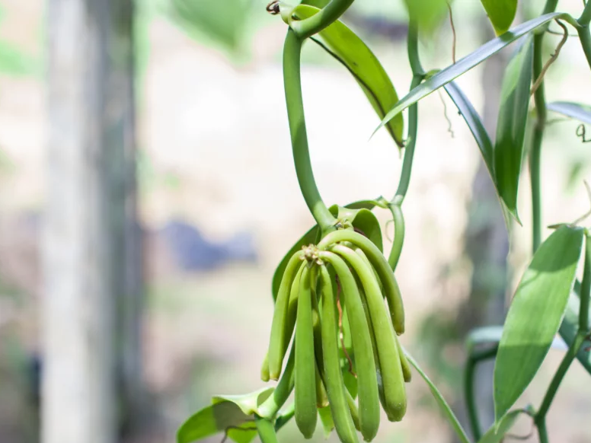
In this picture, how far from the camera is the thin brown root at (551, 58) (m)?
0.800

